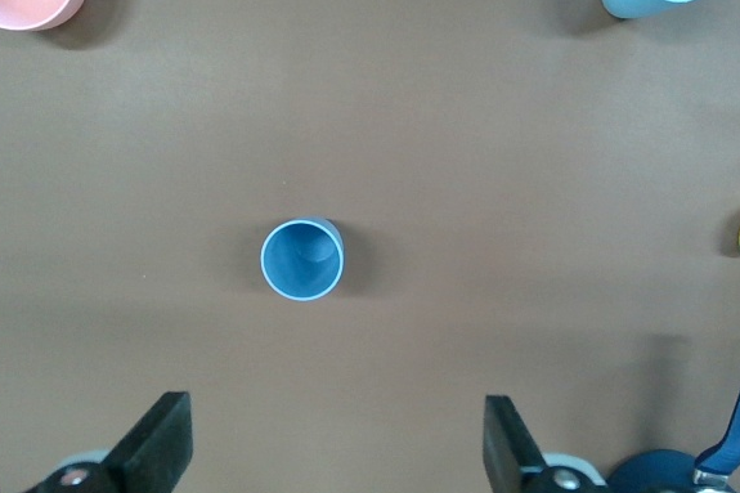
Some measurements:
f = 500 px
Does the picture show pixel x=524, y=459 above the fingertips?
no

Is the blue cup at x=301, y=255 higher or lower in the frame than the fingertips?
higher

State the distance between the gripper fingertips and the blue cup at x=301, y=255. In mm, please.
414 mm

